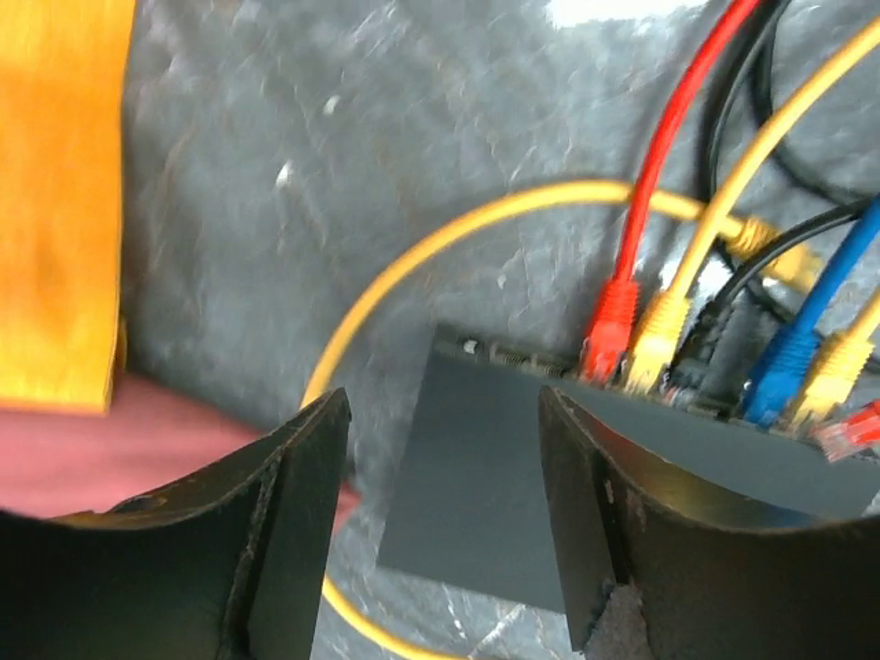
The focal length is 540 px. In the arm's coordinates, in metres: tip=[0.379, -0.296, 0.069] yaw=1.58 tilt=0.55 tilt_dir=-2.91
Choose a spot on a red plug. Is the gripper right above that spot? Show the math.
Red plug: at (609, 330)
Spot straight below the gripper: (455, 355)
Offset right in the image ≈ 0.050 m
Offset up in the image ≈ 0.008 m
Image right, in the arm's axes = (cos(yaw), sin(yaw)) = (cos(1.58), sin(1.58)) = (-0.009, 1.000)
Image up, in the arm's axes = (-sin(yaw), cos(yaw)) = (-1.000, -0.009)
Move = offset right × image right + offset up × image up = 0.050 × (-0.009, 1.000) + 0.008 × (-1.000, -0.009) = (-0.008, 0.050) m
Goal = tip + move = (0.379, -0.296) + (-0.008, 0.050) = (0.371, -0.246) m
Length of the move = √((-0.008)² + 0.050²) = 0.051 m
Lined up (within 0.02 m)? 0.051 ≥ 0.02, so no
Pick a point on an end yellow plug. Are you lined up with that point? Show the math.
End yellow plug: at (799, 267)
Spot straight below the gripper: (455, 355)
Offset right in the image ≈ 0.111 m
Offset up in the image ≈ 0.027 m
Image right, in the arm's axes = (cos(yaw), sin(yaw)) = (cos(1.58), sin(1.58)) = (-0.009, 1.000)
Image up, in the arm's axes = (-sin(yaw), cos(yaw)) = (-1.000, -0.009)
Move = offset right × image right + offset up × image up = 0.111 × (-0.009, 1.000) + 0.027 × (-1.000, -0.009) = (-0.028, 0.111) m
Goal = tip + move = (0.379, -0.296) + (-0.028, 0.111) = (0.351, -0.185) m
Length of the move = √((-0.028)² + 0.111²) = 0.114 m
Lined up (within 0.02 m)? 0.114 ≥ 0.02, so no
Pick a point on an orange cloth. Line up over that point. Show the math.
Orange cloth: at (62, 47)
Spot straight below the gripper: (455, 355)
Offset right in the image ≈ -0.122 m
Offset up in the image ≈ 0.096 m
Image right, in the arm's axes = (cos(yaw), sin(yaw)) = (cos(1.58), sin(1.58)) = (-0.009, 1.000)
Image up, in the arm's axes = (-sin(yaw), cos(yaw)) = (-1.000, -0.009)
Move = offset right × image right + offset up × image up = -0.122 × (-0.009, 1.000) + 0.096 × (-1.000, -0.009) = (-0.095, -0.123) m
Goal = tip + move = (0.379, -0.296) + (-0.095, -0.123) = (0.284, -0.419) m
Length of the move = √((-0.095)² + (-0.123)²) = 0.155 m
Already lined up (within 0.02 m)? 0.155 ≥ 0.02, so no
